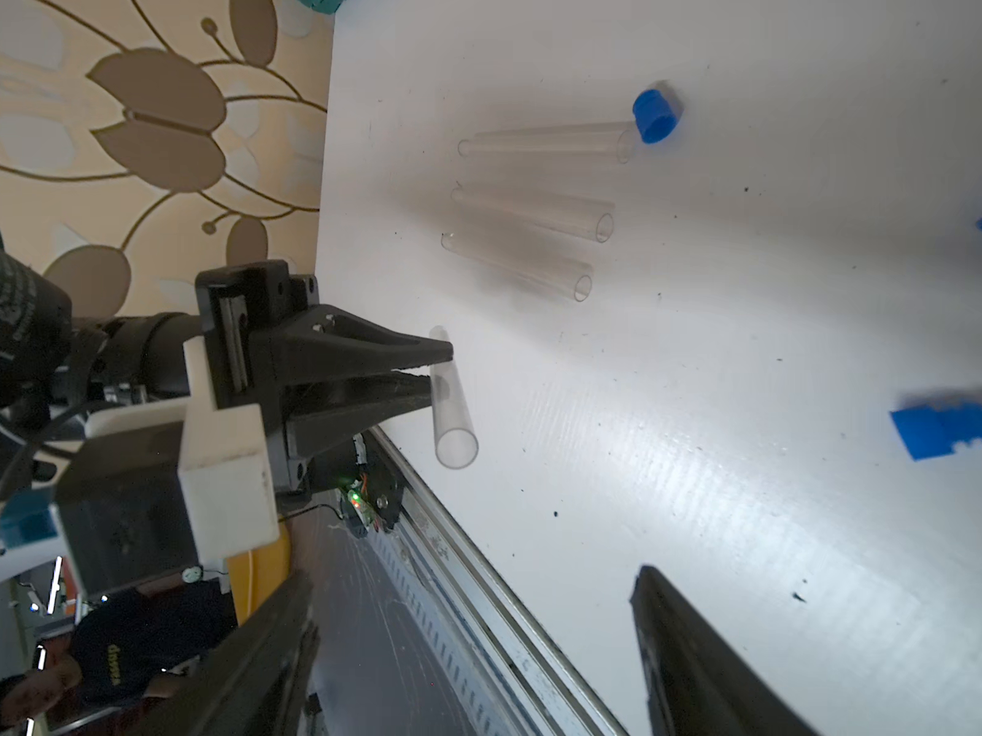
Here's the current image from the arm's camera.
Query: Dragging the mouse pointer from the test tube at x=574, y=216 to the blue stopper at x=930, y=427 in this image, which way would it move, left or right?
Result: Right
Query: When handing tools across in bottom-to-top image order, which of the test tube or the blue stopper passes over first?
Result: The blue stopper
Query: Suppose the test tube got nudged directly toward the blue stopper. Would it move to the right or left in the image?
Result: Right
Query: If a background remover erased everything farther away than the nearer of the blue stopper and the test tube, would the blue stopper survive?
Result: Yes
